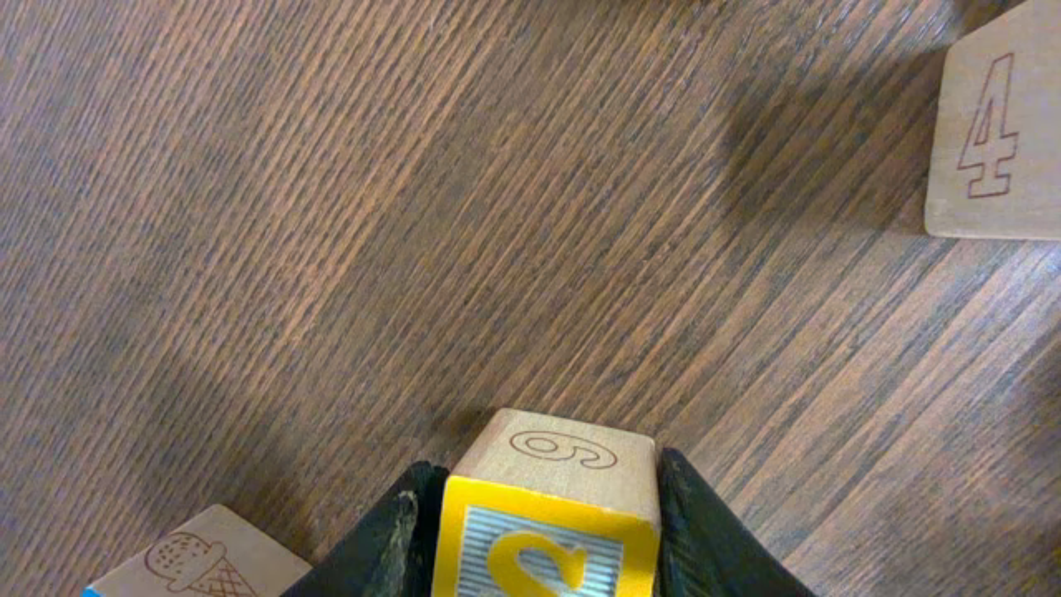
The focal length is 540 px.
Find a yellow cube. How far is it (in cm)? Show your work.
Pixel: (551, 504)
Endpoints: (443, 503), (657, 503)
Apparent span = 657 - 443 = 214 px
Actual span ≈ 3.1 cm
Distance = focal length * actual span / apparent span = 540 * 3.1 / 214 = 7.8 cm
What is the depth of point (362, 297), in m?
0.11
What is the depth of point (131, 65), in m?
0.12
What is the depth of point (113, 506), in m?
0.14
